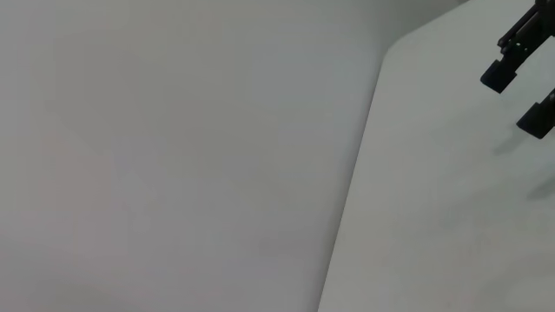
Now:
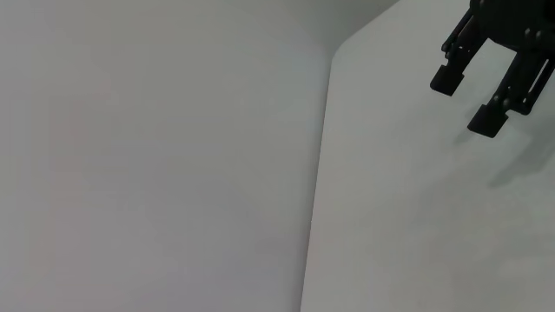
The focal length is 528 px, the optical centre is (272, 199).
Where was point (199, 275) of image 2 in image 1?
[219, 239]
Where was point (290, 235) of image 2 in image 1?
[311, 216]
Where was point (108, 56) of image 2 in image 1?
[159, 9]
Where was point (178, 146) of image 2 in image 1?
[215, 109]
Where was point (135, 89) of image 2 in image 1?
[182, 46]
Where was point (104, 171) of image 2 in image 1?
[141, 121]
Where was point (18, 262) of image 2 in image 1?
[48, 195]
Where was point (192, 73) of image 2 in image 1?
[238, 39]
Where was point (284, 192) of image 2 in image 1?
[311, 173]
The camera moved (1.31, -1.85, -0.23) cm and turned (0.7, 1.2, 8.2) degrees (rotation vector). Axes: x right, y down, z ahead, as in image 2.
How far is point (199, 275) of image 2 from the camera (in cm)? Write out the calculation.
Same point in image 1: (219, 239)
Lens distortion: small
Without the rotation = (219, 239) rotated by (-0.7, -1.2, -8.2) degrees = (215, 254)
Parallax in y = 254 - 275 = -21 px
Pixels from centre = 254 - 199 = 55 px
Depth = (focal length × move down - pixels from centre × move ahead) / parallax = (528 × (-1.85) - 55 × (-0.23)) / (-21) = (-976.8 - (-12.65)) / (-21) = -964.15 / (-21) = 45.9 cm
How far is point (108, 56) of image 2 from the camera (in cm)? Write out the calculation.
Same point in image 1: (159, 9)
Lens distortion: small
Without the rotation = (159, 9) rotated by (-0.7, -1.2, -8.2) degrees = (122, 34)
Parallax in y = 34 - 56 = -22 px
Pixels from centre = 34 - 199 = -165 px
Depth = (focal length × move down - pixels from centre × move ahead) / parallax = (528 × (-1.85) - (-165) × (-0.23)) / (-22) = (-976.8 - 37.95) / (-22) = -1014.75 / (-22) = 46.1 cm
